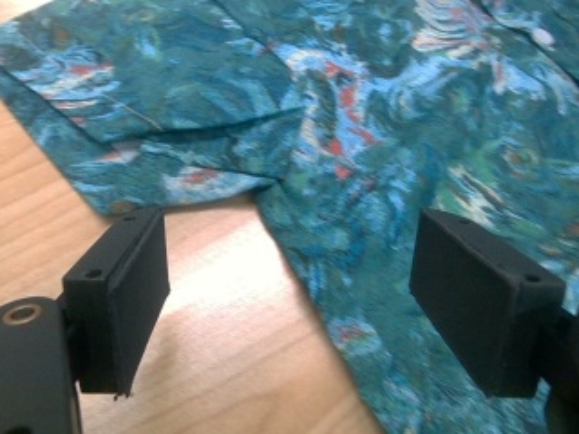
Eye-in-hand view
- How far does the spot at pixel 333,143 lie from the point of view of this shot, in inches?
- Roughly 6.5 in.
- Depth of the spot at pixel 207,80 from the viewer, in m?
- That's 0.172 m.
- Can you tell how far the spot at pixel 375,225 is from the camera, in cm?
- Around 15.1 cm.
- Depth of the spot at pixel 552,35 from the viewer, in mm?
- 247 mm or so.
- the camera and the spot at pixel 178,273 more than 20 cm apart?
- No.
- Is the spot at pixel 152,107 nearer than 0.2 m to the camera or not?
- Yes.
